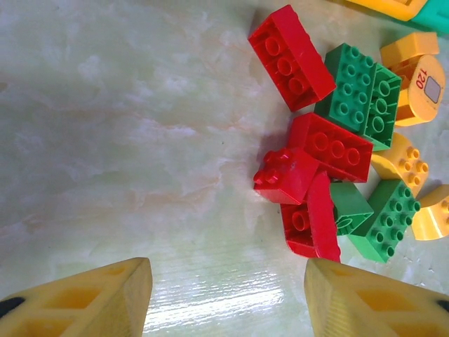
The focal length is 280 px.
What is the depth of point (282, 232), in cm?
20.1
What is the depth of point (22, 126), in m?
0.14
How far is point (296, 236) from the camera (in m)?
0.19
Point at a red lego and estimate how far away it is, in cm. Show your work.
Location: (281, 42)
Edges: (267, 18), (317, 101)
Size in the image = √((317 − 267)² + (101 − 18)²) = 97 px
Physical size ≈ 6.3 cm
Distance from the camera = focal length × physical size / size in the image = 280 × 6.3 / 97 = 18.2 cm
